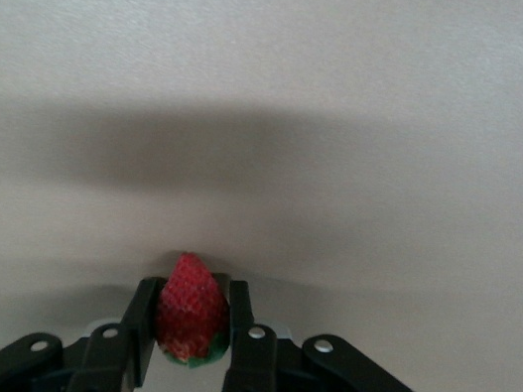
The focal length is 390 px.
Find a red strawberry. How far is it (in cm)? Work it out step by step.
Location: (192, 308)
Opposite edges: (192, 253), (192, 366)
Apparent size = 366 - 253 = 113 px
True size ≈ 3.8 cm
Depth = focal length · true size / apparent size = 390 · 3.8 / 113 = 13.1 cm
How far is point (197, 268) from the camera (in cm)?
14.2
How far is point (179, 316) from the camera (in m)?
0.130
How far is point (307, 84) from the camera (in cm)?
14.0
